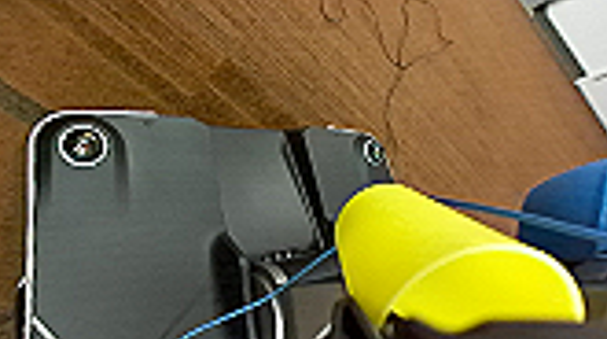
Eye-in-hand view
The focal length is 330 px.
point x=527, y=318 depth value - 16.4 centimeters.
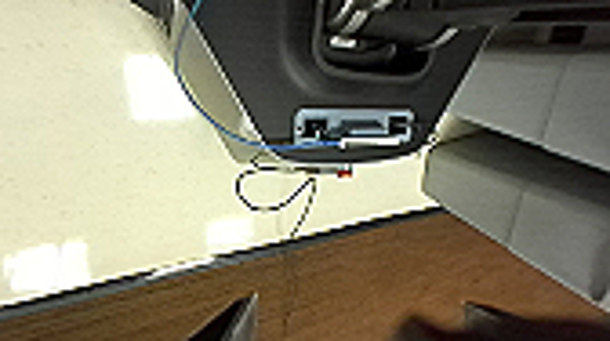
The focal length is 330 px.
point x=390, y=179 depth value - 109.4 centimeters.
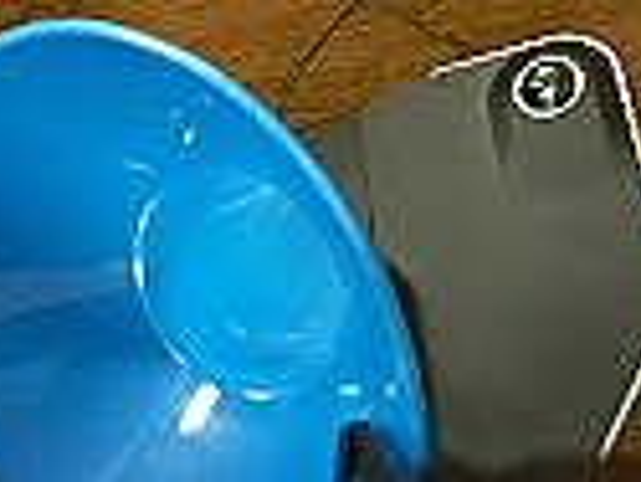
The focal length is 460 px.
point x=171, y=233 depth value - 16.9 centimeters.
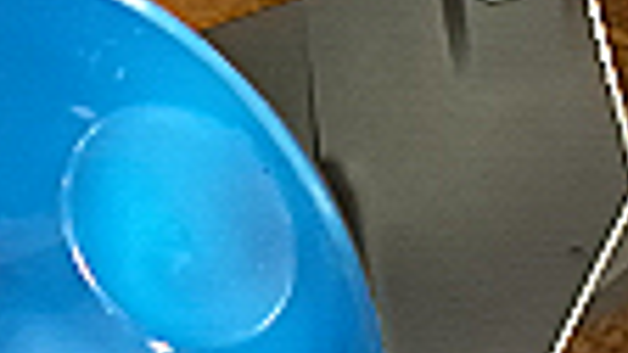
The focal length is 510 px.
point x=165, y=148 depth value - 15.2 centimeters.
